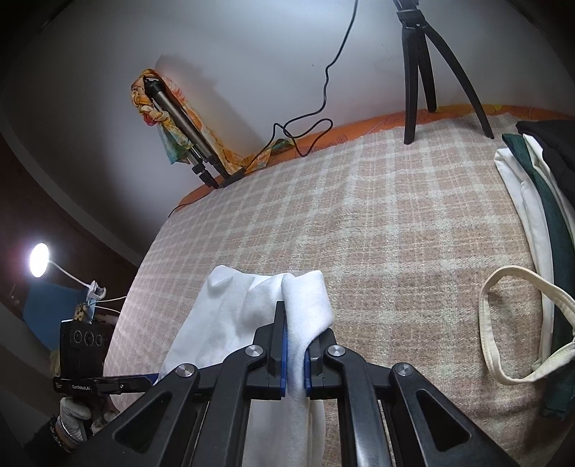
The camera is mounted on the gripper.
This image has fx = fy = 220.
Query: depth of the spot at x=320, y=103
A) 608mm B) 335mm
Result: B
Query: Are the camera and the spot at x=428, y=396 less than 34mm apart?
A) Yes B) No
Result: B
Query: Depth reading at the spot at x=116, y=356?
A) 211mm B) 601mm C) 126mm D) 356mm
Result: D
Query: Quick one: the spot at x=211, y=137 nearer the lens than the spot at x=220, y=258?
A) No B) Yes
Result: A
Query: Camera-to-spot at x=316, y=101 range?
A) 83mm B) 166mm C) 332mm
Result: C
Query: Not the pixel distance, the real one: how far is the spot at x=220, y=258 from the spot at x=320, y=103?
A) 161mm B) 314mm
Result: B
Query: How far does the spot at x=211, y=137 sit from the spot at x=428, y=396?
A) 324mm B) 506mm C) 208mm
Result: B
